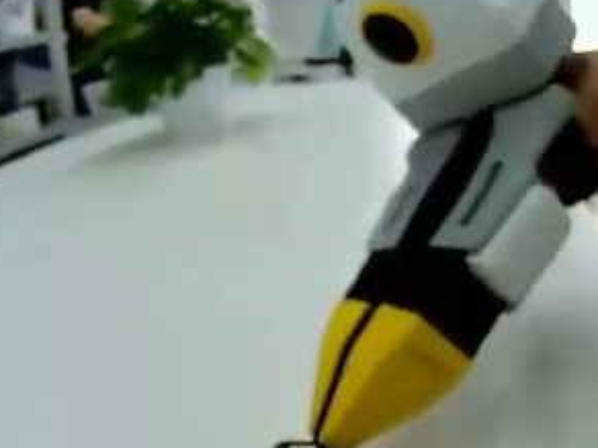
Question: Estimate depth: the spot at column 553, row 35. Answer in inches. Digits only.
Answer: 4.6

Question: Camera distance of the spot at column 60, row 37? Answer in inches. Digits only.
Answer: 78.9

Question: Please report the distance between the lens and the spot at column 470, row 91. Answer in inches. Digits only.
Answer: 5.5

